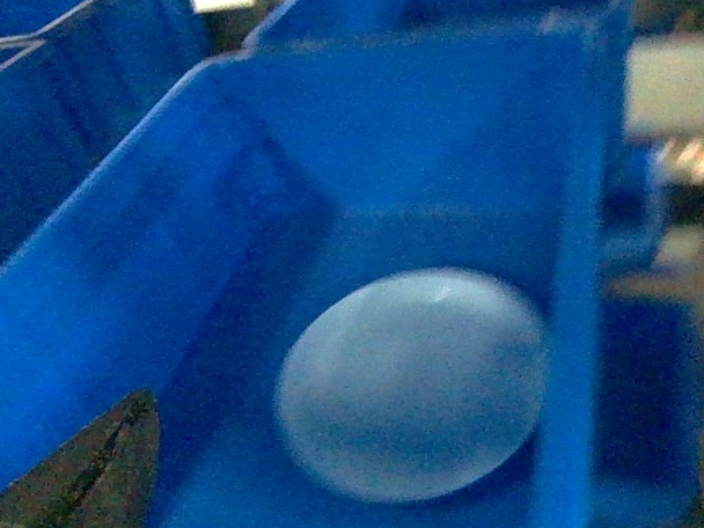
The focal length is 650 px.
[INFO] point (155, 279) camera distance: 49.1 cm
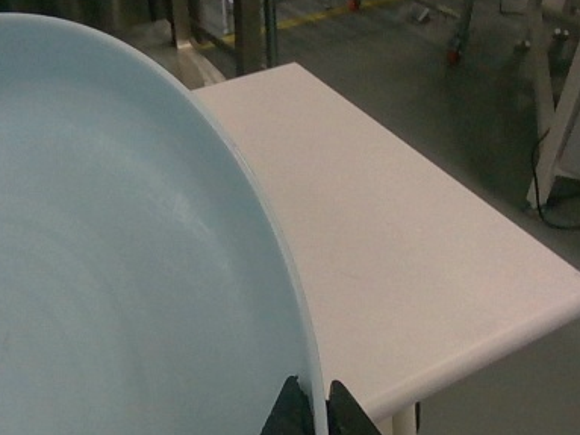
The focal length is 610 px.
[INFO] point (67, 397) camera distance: 12.0 cm
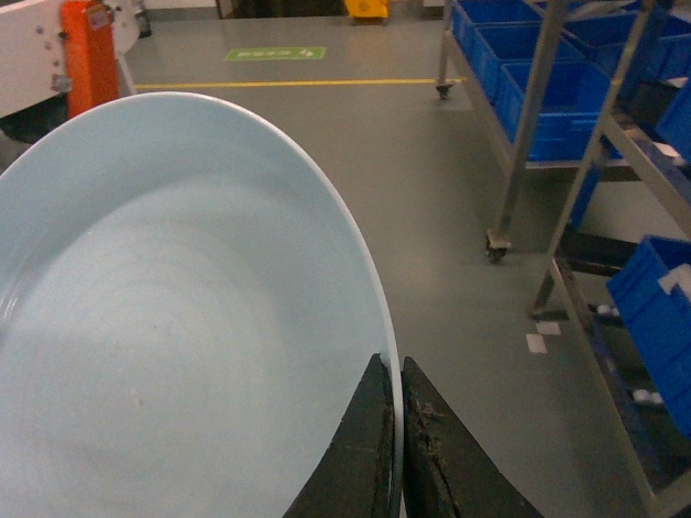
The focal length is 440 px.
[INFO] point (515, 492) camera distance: 6.3 cm
